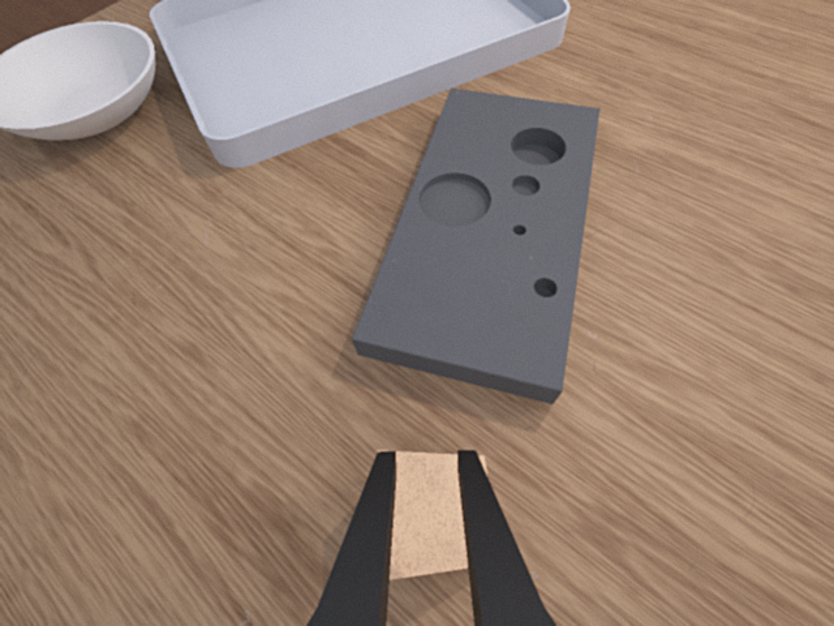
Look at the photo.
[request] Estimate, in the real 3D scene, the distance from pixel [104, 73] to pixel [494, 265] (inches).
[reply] 13 inches.
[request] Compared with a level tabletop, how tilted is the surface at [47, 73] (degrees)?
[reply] 44 degrees.
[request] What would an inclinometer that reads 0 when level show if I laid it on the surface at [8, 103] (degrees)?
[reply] 49 degrees.
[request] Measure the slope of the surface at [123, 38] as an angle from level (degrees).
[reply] 60 degrees.
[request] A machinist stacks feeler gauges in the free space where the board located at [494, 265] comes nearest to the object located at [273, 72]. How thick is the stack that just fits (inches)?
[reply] 1 inch.
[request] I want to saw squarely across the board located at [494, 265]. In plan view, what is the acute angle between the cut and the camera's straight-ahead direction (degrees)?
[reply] 74 degrees.
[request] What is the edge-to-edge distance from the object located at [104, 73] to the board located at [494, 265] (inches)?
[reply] 8 inches.
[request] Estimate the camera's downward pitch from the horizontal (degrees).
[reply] 61 degrees.
